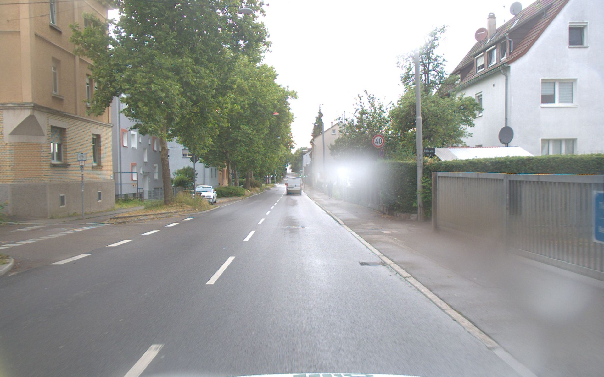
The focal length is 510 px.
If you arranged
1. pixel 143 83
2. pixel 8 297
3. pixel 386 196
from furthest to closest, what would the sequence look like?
pixel 386 196 → pixel 143 83 → pixel 8 297

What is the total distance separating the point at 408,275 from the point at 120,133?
3837 cm

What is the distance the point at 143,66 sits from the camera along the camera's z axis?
2214 centimetres

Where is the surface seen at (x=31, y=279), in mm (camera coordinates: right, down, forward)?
(-4474, 1460, 8258)

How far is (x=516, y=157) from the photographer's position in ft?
61.5

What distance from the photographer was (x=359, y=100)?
3275cm

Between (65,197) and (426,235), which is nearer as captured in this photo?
(426,235)

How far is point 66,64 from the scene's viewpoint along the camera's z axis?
26.3m

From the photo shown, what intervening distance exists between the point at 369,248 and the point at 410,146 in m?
14.9

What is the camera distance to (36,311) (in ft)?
20.3

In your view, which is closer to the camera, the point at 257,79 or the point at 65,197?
the point at 65,197

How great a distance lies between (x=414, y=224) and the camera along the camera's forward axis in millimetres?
18284

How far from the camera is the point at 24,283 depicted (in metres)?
7.93

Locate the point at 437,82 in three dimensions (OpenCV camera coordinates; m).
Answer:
(6.99, -5.28, 27.19)

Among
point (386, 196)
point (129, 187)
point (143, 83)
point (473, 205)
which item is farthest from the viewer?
point (129, 187)

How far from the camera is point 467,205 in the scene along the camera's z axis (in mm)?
13068

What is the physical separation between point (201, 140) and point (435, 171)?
17.1 metres

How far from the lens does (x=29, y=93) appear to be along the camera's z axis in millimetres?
22821

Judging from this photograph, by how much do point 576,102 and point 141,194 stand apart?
1480 inches

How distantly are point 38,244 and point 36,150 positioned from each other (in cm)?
1120

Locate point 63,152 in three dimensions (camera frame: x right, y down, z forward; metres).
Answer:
(-12.58, -1.63, 26.20)

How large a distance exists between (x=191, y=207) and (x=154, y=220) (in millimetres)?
4215

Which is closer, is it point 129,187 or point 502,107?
point 502,107
